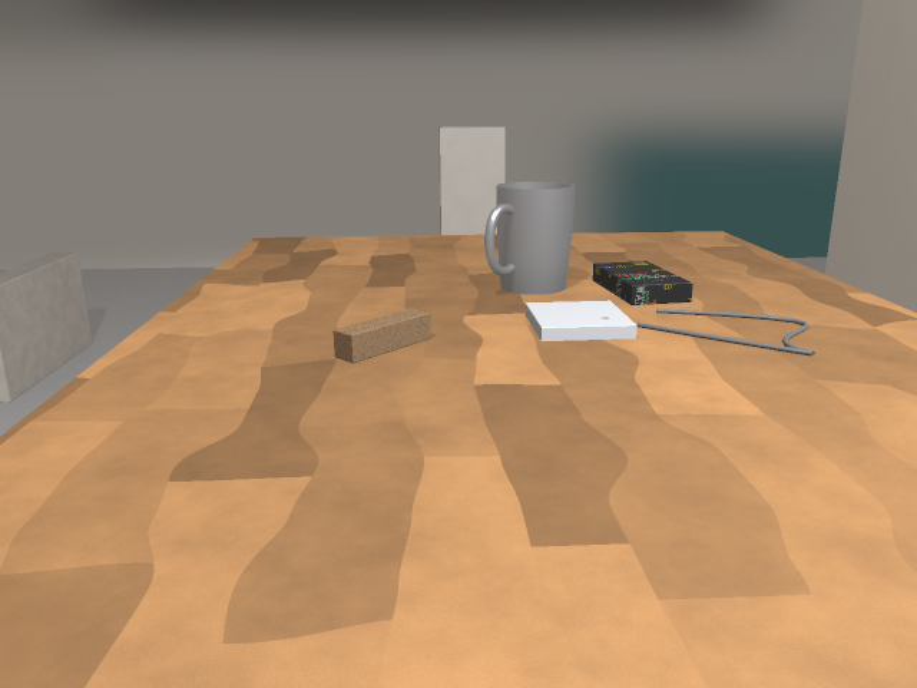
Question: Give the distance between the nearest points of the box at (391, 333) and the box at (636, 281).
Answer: 223 mm

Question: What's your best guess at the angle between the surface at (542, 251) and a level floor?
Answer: 86 degrees

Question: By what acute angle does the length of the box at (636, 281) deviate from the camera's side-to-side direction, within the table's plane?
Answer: 80 degrees

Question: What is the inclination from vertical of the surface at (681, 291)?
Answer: 1 degree

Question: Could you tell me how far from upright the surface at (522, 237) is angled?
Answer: 3 degrees

